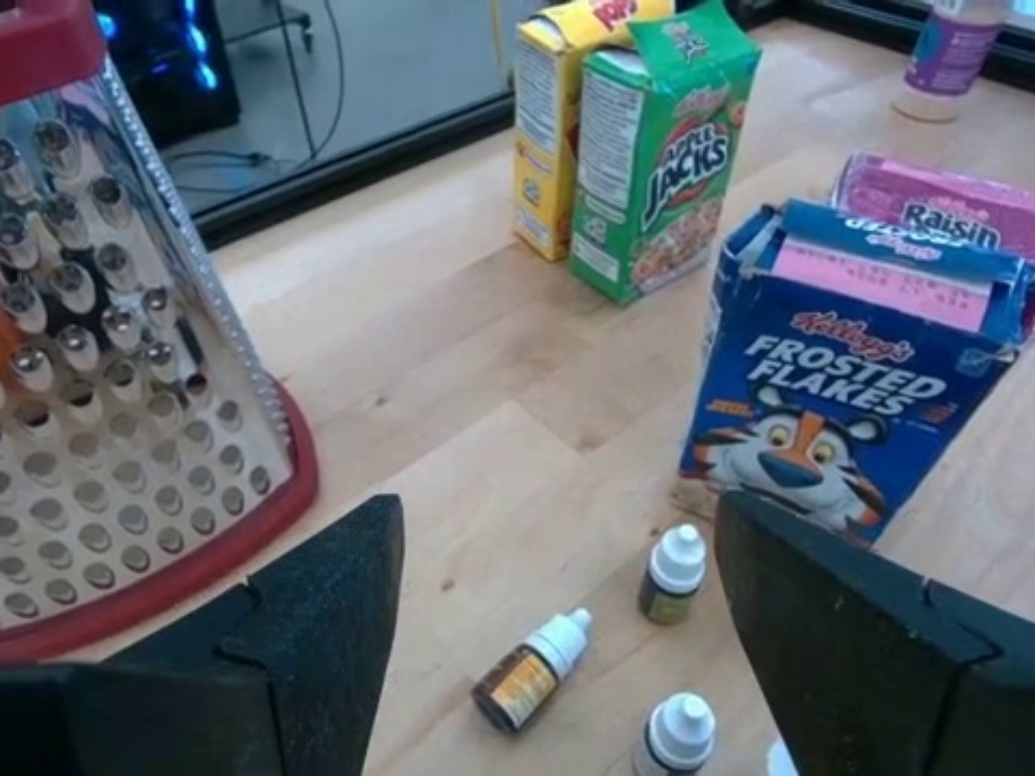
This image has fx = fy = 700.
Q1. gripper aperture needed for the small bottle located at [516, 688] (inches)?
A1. 0.6 inches

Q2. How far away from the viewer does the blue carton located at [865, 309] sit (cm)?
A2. 18.7 centimetres

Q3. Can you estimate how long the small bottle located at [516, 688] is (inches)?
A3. 1.9 inches

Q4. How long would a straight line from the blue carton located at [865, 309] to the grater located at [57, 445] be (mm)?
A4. 237 millimetres

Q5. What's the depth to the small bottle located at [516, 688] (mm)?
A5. 219 millimetres

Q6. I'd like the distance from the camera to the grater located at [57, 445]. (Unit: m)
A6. 0.211 metres

